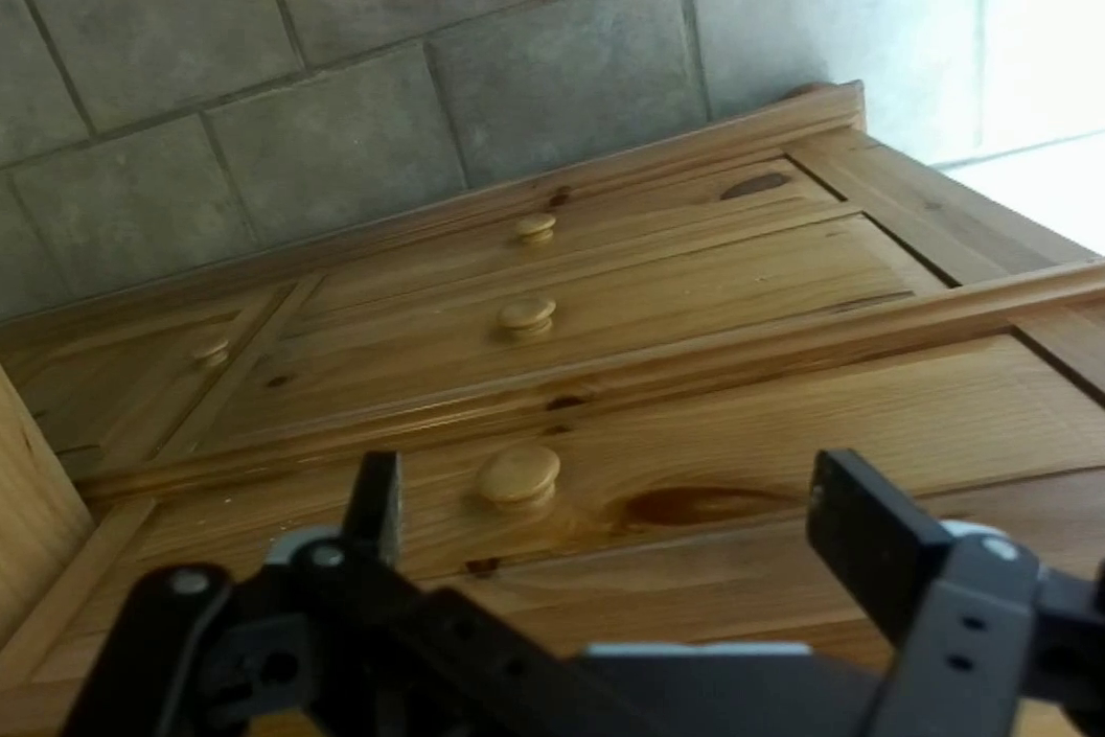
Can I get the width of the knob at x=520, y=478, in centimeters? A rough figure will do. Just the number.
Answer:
4
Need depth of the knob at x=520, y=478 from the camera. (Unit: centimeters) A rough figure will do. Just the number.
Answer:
39
